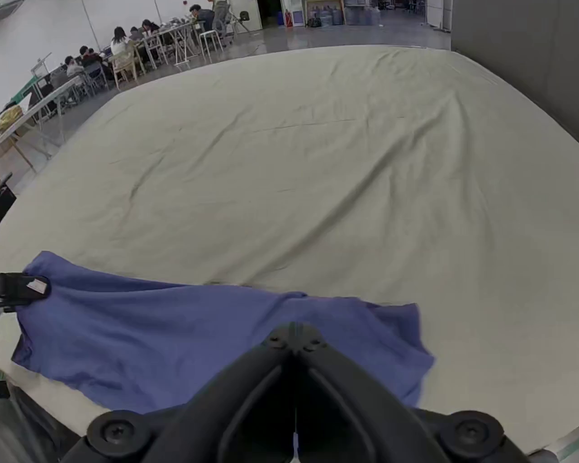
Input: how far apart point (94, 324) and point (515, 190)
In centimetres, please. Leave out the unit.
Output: 67.3
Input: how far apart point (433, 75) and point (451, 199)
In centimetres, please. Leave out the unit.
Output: 61.5
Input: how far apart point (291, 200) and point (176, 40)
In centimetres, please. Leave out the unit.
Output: 557.0
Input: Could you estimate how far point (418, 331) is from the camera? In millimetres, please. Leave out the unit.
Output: 231
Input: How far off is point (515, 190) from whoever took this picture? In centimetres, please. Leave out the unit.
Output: 31.9
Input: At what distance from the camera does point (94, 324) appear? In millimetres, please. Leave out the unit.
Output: 269
